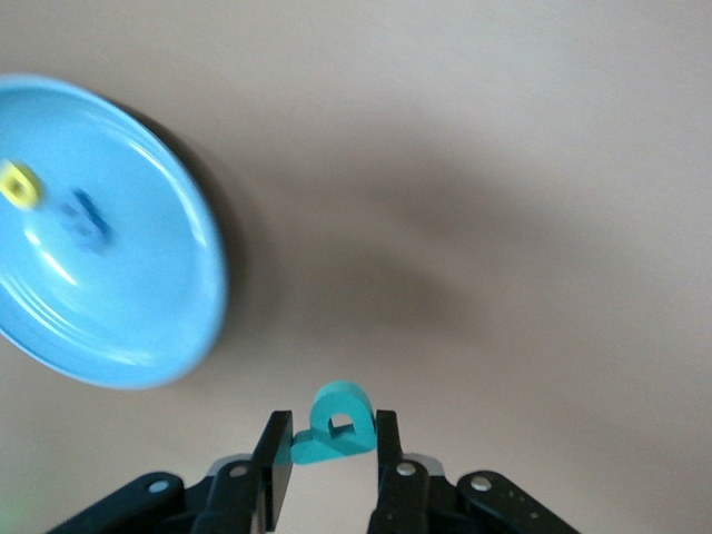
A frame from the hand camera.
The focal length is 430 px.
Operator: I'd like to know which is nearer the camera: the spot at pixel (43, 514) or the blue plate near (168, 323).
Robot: blue plate near (168, 323)
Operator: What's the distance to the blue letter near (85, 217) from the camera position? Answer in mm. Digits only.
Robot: 276
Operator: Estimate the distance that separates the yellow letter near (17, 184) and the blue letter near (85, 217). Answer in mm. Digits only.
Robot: 49
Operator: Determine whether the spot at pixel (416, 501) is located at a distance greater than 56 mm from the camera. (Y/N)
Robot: Y.
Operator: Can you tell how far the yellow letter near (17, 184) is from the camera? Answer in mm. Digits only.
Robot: 277
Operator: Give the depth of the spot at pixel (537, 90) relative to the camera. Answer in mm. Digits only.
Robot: 213
